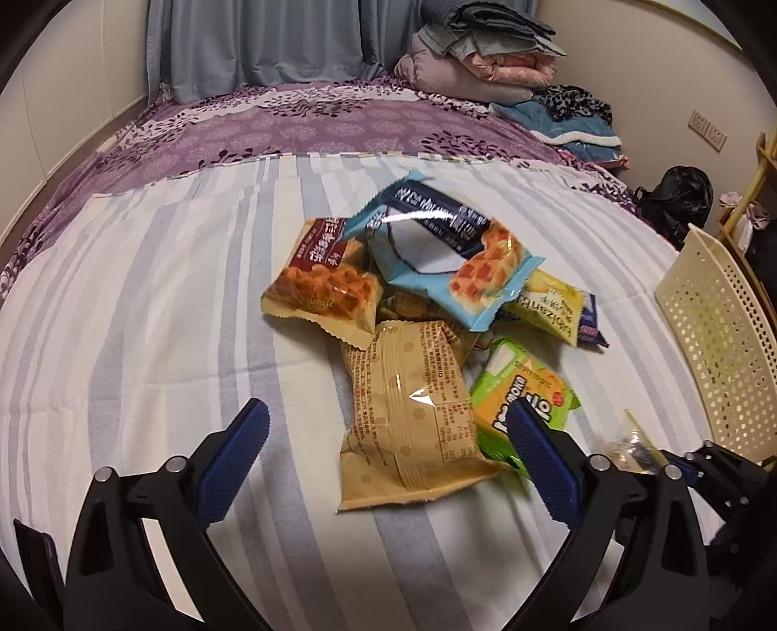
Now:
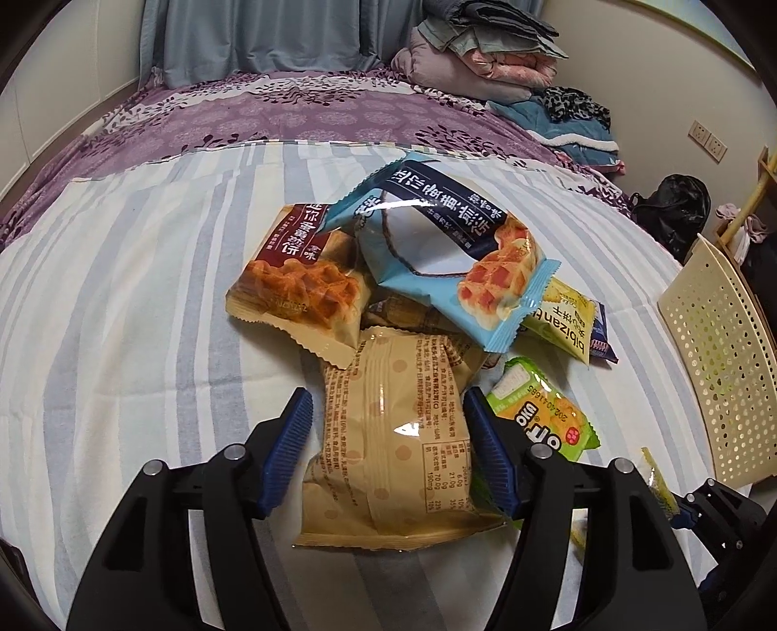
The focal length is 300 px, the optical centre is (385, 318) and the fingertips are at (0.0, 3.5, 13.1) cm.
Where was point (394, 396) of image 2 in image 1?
[407, 370]
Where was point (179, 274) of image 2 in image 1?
[215, 280]
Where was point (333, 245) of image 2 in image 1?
[351, 252]
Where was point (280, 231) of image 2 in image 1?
[306, 242]
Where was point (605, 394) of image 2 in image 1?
[596, 375]
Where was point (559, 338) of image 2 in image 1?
[546, 324]
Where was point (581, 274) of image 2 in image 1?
[575, 269]
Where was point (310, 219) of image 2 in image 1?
[330, 231]
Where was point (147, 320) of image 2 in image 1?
[189, 319]
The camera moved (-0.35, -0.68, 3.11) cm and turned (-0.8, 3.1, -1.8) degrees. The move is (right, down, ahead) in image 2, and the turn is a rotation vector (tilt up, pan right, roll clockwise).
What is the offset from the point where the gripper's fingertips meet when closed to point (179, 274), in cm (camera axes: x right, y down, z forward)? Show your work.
In image 1: (215, 280)
Lens distortion: too large to triangulate
Estimated depth: about 16.5 cm
Right of the camera: about -13.8 cm
Down from the camera: about -2.9 cm
Offset = (right, down, depth) - fingertips = (-13.8, -2.9, 16.5) - (0.0, 3.5, 13.1) = (-13.8, -6.4, 3.4) cm
Would the fingertips close on that exact spot? no
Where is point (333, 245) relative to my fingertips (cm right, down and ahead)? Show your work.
In image 1: (351, 252)
Lens distortion: small
Corrected for the turn = (351, 252) rotated by (0.8, -3.1, 1.8) degrees = (336, 246)
Parallax in x = 336 - 333 = 3 px, too small to triangulate
Estimated depth: about 13.8 cm
Right of the camera = (x - centre x) * depth / focal length = (333 - 385) * 13.8 / 300 = -2.4 cm
Down from the camera = (y - centre y) * depth / focal length = (245 - 318) * 13.8 / 300 = -3.4 cm
Offset = (right, down, depth) - fingertips = (-2.4, -3.4, 13.8) - (0.0, 3.5, 13.1) = (-2.4, -6.9, 0.7) cm
Would the fingertips close on that exact spot? no
